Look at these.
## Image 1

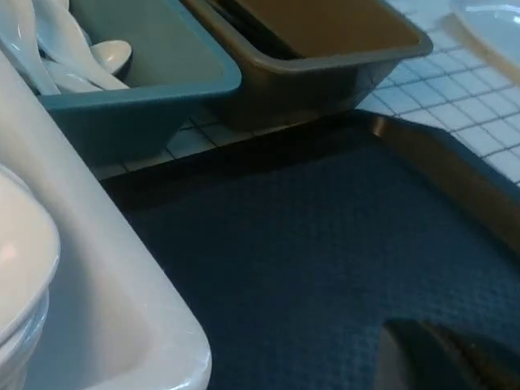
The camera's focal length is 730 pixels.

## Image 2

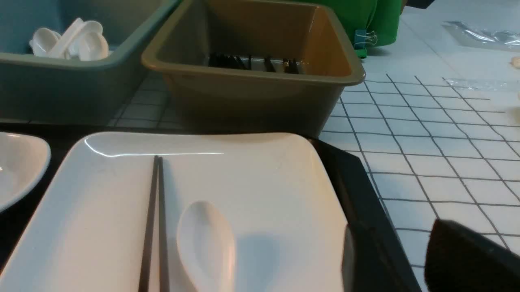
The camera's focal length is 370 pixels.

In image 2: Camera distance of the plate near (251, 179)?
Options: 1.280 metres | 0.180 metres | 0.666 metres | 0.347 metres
0.347 metres
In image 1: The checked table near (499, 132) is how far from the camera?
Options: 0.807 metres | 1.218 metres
0.807 metres
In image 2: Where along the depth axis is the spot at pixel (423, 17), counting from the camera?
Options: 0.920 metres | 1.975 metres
0.920 metres
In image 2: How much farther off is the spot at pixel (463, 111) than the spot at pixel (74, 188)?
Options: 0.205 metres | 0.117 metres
0.205 metres
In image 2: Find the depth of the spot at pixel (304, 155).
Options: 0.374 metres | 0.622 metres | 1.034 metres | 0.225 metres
0.374 metres
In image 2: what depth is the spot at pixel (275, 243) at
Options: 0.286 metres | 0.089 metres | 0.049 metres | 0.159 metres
0.286 metres
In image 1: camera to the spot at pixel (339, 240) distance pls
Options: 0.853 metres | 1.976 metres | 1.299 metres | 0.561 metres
0.561 metres
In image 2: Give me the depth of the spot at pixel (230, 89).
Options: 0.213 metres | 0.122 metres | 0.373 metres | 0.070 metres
0.373 metres
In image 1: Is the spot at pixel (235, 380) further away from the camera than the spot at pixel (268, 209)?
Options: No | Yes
No
